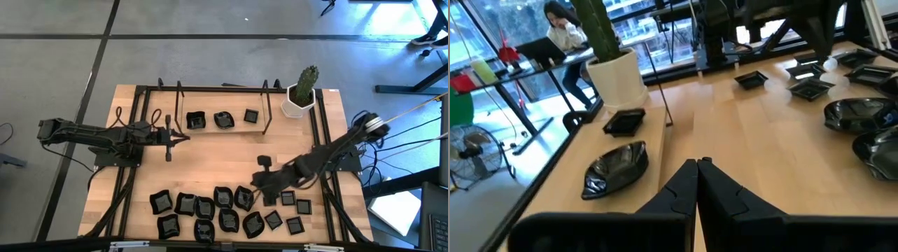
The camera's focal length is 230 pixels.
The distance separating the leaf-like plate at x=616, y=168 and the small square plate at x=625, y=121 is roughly 0.13 meters.
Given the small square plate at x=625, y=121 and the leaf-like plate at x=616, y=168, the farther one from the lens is the small square plate.
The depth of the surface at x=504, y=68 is 2.10 meters.
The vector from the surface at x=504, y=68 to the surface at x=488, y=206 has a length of 1.23 meters.
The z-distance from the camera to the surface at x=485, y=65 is 1.90 meters.
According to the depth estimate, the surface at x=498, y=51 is 2.83 meters from the camera.
